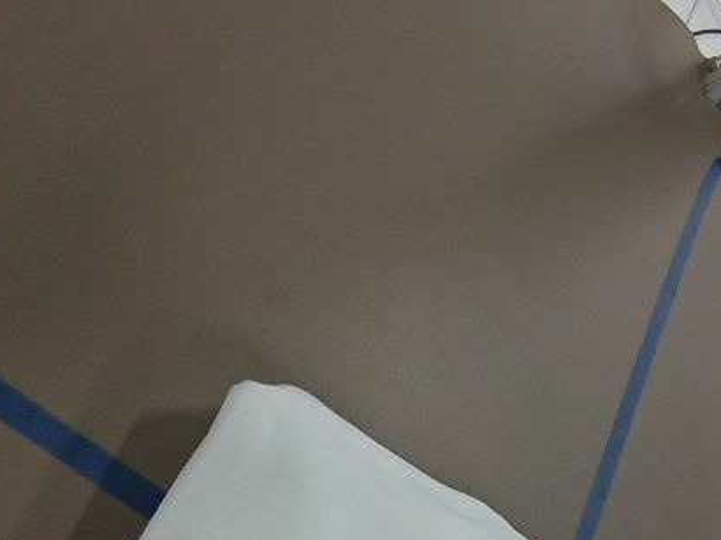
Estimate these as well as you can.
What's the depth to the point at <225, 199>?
316 mm
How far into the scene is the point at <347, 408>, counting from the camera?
316 mm
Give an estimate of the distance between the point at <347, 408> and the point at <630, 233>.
202 mm
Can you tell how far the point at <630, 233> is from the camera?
432 mm
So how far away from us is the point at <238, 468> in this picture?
281 mm
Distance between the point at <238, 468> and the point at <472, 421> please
109 mm
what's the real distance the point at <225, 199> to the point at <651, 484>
243 mm
